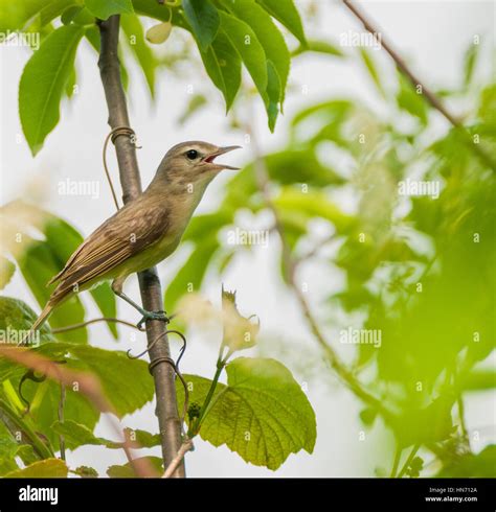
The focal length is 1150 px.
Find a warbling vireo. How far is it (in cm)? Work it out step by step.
Location: (140, 227)
Endpoints: (34, 329), (220, 147)
Size in pixels = √((220 - 34)² + (329 - 147)²) = 260 px
Physical size ≈ 13.2 cm
Distance from the camera = focal length × physical size / size in pixels = 1150 × 13.2 / 260 = 58.4 cm
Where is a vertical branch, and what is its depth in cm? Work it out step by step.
Location: (152, 273)
Endpoints: (105, 22), (177, 473)
Size in pixels = √((177 - 105)² + (473 - 22)²) = 457 px
Physical size ≈ 16.7 cm
Distance from the camera = focal length × physical size / size in pixels = 1150 × 16.7 / 457 = 42.0 cm
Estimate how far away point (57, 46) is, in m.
0.45
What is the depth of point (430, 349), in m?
0.24
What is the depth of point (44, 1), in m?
0.43
